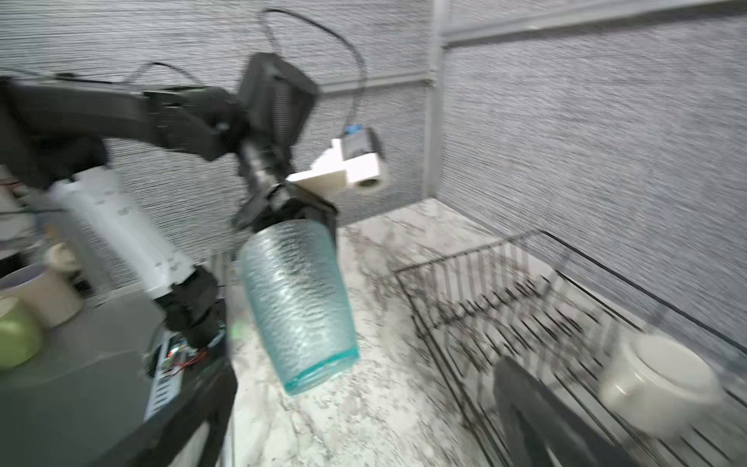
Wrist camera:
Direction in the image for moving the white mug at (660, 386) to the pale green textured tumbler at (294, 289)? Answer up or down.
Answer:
up
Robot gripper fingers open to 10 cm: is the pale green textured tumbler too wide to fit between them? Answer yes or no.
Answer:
no
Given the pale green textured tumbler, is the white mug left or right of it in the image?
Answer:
right
